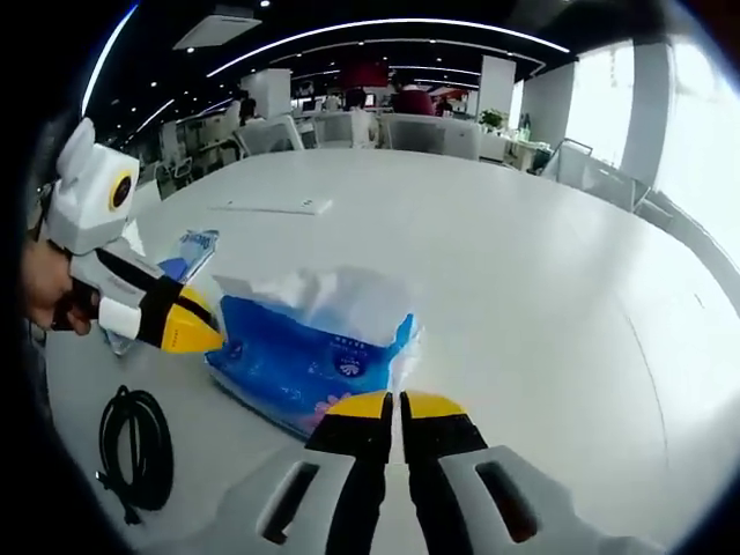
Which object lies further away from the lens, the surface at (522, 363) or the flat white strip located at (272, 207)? I'd go with the flat white strip located at (272, 207).
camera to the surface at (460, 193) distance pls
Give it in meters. 0.497 meters.
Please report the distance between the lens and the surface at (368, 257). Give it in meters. 0.292 meters.
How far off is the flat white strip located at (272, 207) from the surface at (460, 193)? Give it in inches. They're about 15.4 inches apart.
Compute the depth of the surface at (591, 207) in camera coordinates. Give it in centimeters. Approximately 60.9 centimeters.
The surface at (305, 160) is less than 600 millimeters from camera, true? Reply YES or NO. NO
